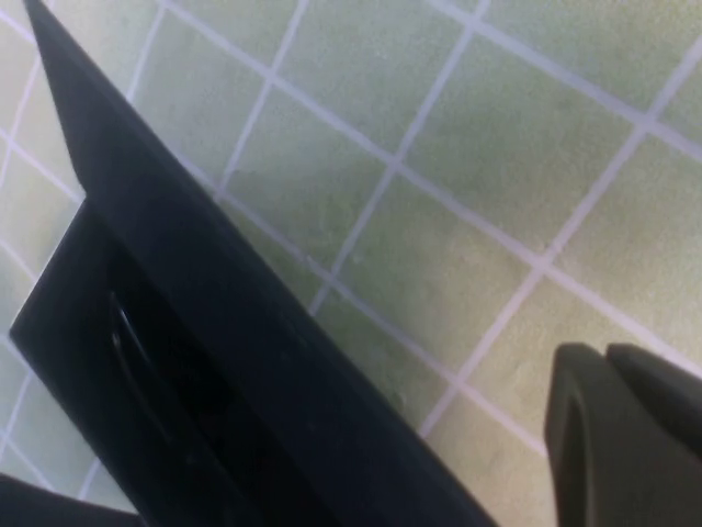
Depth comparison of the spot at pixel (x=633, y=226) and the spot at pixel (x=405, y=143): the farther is the spot at pixel (x=405, y=143).
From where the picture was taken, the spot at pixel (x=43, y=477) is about 310 millimeters away.
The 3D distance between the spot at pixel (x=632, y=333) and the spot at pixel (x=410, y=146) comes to 82 millimeters.
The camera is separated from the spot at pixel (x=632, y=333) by 174 millimeters.
